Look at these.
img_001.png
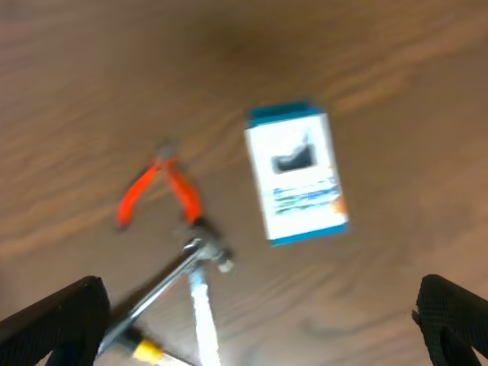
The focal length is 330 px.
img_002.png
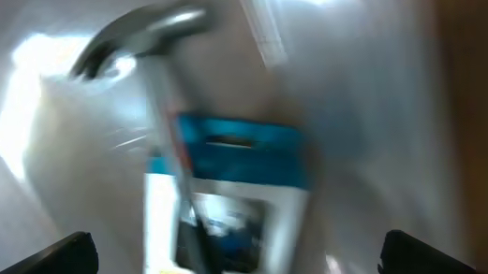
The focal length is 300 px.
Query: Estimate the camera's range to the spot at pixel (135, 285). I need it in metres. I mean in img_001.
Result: 0.341m
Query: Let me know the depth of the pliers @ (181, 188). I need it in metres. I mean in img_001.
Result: 0.350m
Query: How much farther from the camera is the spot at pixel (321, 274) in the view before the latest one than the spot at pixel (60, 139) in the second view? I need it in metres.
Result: 0.186m
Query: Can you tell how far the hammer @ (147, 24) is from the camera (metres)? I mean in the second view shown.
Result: 0.142m
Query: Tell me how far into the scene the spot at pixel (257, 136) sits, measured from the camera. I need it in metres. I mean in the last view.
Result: 0.154m
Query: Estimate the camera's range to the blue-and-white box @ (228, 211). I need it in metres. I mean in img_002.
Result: 0.144m
